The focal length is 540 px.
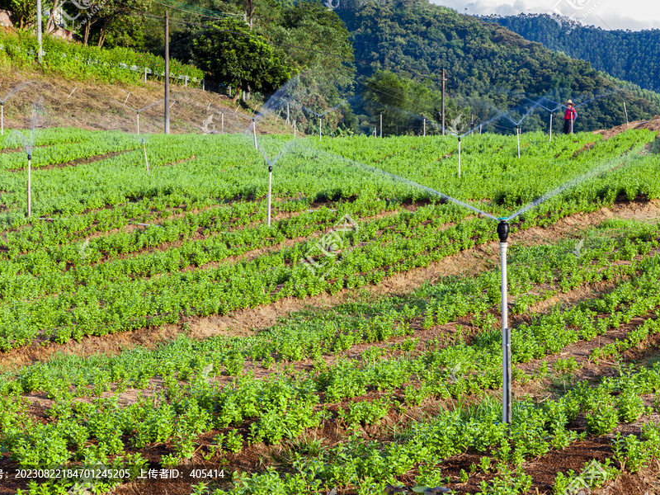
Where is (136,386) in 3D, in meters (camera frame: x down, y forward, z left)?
(1.95, 7.52, 2.71)

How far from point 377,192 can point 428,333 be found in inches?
434

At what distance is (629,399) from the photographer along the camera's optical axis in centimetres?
597

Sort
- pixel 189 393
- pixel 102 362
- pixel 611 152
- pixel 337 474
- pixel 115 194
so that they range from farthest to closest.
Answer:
1. pixel 611 152
2. pixel 115 194
3. pixel 102 362
4. pixel 189 393
5. pixel 337 474

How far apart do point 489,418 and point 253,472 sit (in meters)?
2.53

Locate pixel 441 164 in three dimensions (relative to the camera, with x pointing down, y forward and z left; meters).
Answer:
(-3.85, 24.89, -5.20)

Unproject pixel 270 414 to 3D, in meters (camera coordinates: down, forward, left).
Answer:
(1.80, 5.80, 0.65)

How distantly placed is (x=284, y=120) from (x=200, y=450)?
52393 mm

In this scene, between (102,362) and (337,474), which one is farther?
(102,362)

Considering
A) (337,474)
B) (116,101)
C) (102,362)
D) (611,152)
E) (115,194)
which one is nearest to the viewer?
(337,474)

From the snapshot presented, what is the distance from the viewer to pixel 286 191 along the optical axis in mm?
20057

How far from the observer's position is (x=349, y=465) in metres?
4.87

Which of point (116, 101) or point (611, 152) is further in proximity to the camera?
point (116, 101)

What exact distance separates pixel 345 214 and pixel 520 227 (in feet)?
17.9

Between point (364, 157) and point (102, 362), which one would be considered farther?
point (364, 157)

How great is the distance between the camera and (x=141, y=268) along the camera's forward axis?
13.2 meters

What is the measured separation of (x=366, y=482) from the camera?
15.1ft

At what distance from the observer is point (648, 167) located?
21438mm

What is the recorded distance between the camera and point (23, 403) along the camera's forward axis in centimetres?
681

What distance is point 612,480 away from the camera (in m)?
5.01

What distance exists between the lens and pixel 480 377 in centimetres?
705

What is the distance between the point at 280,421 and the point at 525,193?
14540mm

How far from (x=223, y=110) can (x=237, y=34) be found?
7.96 m
